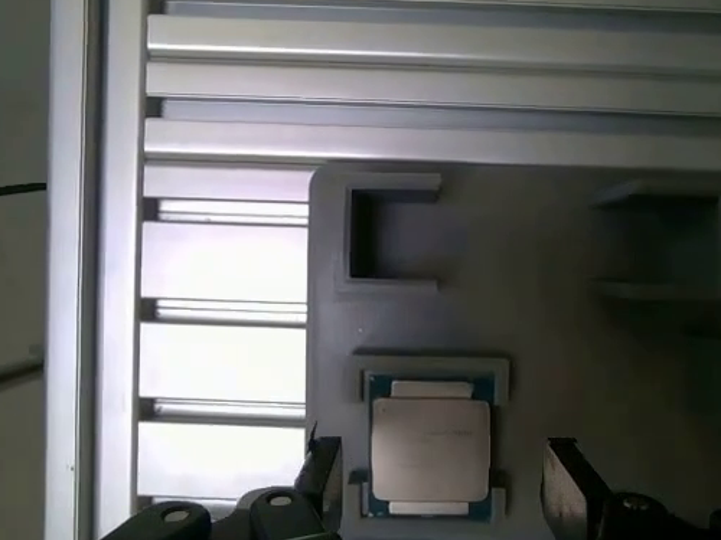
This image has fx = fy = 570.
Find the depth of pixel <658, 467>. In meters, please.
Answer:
0.210
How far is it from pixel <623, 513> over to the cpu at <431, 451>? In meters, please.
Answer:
0.103
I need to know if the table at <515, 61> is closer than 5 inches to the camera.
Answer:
No.
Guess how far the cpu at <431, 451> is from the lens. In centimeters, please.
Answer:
20.1
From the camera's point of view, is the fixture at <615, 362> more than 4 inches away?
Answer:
Yes.
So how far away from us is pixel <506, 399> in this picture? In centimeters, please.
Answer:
20.2
